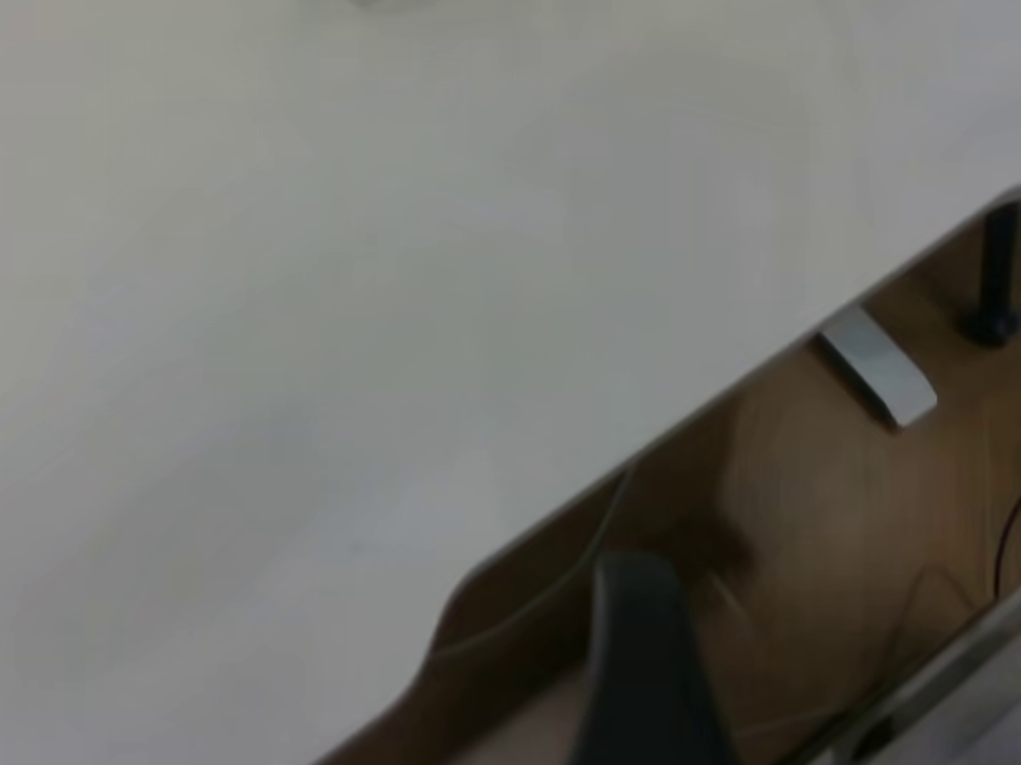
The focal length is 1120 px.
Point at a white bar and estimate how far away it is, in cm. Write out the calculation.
Pixel: (879, 367)
Opposite edges: (854, 389), (899, 347)
Apparent size = sqrt((899 - 854)^2 + (389 - 347)^2) = 62 px
True size: about 7.5 cm
Depth = focal length * true size / apparent size = 1120 * 7.5 / 62 = 135.5 cm
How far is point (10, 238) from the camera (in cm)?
51.5
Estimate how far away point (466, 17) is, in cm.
55.5
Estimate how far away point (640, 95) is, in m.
0.537
